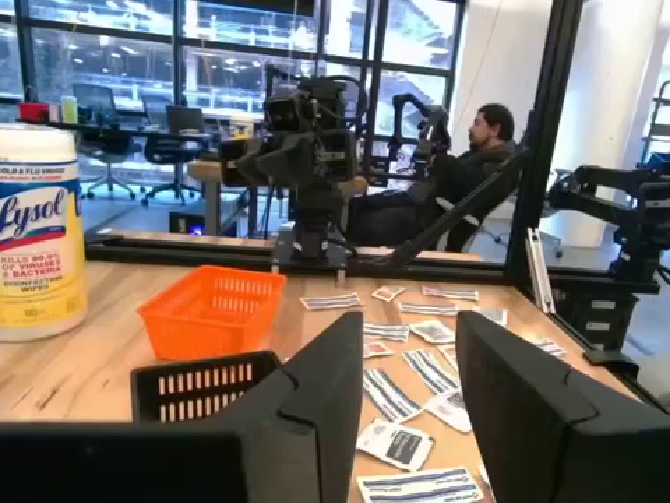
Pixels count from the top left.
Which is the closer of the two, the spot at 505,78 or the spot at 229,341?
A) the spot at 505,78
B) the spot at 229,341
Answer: B)
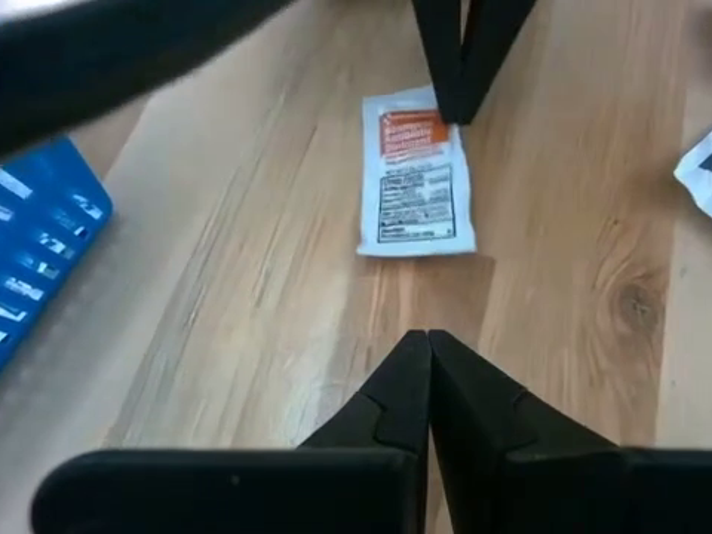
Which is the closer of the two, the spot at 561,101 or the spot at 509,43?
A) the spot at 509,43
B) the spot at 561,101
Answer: A)
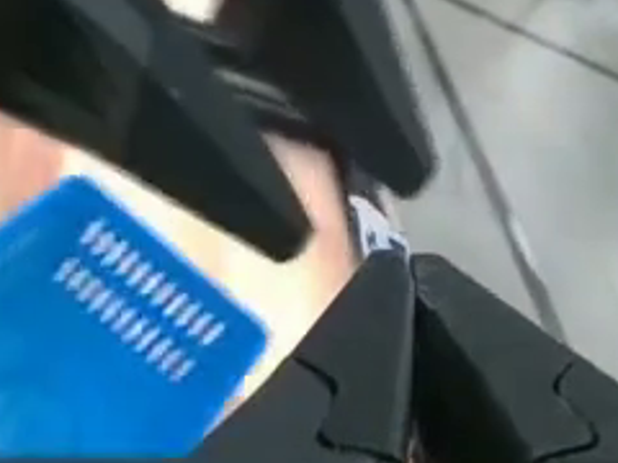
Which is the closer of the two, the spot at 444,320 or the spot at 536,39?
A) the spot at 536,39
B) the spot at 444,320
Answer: B)
